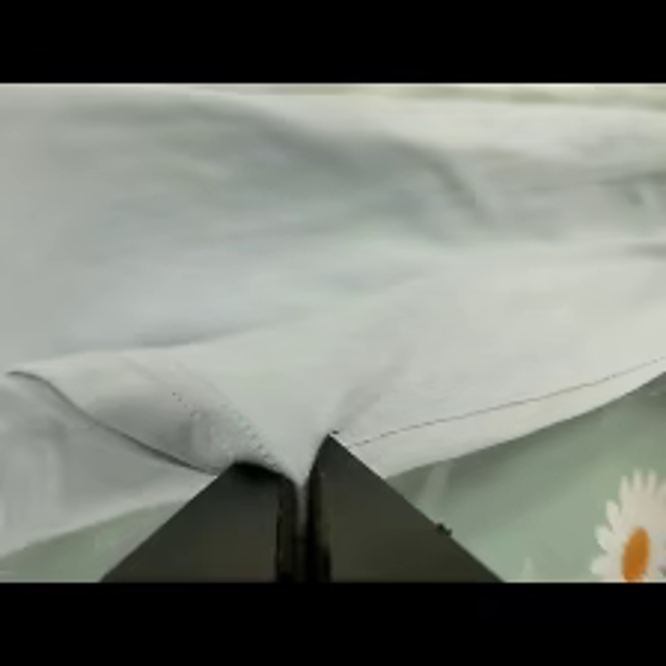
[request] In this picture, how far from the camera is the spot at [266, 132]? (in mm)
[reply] 291 millimetres.
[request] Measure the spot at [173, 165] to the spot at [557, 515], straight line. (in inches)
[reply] 12.2 inches.
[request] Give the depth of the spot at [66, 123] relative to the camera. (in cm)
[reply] 24.8 centimetres.
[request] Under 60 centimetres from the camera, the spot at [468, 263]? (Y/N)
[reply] Y.
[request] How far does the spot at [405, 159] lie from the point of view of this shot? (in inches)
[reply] 13.2 inches.
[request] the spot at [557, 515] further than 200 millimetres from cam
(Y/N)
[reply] Y.
